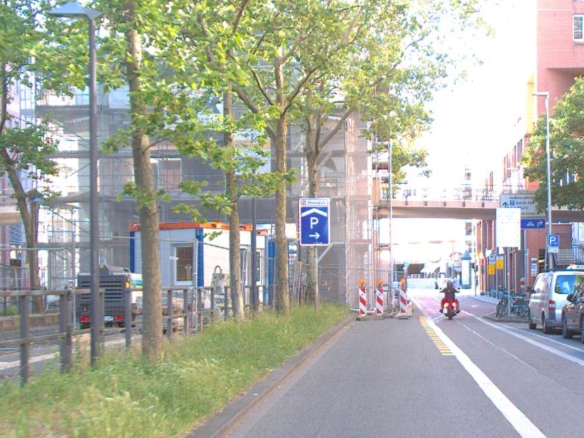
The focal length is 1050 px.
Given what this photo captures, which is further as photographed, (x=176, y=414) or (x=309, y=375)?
(x=309, y=375)

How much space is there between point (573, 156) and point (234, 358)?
2945 centimetres

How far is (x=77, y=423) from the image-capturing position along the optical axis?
29.9ft

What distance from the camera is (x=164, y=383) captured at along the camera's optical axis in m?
11.3

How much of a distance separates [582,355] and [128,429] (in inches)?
610

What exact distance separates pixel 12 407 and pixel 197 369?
3546mm

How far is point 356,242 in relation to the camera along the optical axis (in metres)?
49.1

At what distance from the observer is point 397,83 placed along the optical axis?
49422 mm

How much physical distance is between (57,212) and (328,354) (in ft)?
98.9

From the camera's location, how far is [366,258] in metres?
49.4

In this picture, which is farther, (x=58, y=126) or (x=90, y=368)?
(x=58, y=126)

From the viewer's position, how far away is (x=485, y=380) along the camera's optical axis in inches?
641

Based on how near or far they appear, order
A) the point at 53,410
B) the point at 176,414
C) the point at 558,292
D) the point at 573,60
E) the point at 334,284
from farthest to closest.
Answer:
the point at 573,60 → the point at 334,284 → the point at 558,292 → the point at 176,414 → the point at 53,410

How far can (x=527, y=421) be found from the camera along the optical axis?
456 inches

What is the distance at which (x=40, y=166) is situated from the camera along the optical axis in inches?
1749

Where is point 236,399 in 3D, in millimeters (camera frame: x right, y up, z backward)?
(-672, -2090, -12830)

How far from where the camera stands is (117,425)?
856 cm

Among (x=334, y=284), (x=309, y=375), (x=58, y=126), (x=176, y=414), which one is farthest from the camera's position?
(x=334, y=284)

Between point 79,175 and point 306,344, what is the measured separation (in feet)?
116

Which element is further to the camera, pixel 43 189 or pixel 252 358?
pixel 43 189

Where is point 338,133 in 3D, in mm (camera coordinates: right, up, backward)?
(1969, 3448, -44698)

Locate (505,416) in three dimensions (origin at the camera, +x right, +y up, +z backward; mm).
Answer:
(2471, -2190, -11978)

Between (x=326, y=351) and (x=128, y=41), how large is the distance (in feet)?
36.1
